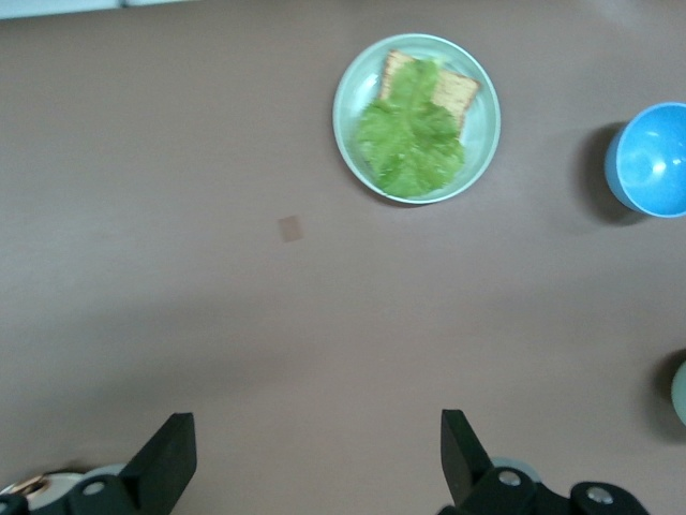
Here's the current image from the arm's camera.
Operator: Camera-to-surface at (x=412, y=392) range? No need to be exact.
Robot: 21 inches
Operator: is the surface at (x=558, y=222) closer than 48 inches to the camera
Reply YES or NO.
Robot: YES
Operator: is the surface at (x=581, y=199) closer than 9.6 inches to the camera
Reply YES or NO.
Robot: NO
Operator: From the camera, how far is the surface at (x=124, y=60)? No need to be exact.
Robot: 19 inches
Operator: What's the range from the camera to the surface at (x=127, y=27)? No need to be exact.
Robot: 19 inches
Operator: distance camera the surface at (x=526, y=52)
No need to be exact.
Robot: 20 inches
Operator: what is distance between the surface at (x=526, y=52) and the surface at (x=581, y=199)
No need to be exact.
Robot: 8 inches
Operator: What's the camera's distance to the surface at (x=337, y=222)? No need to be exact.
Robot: 20 inches
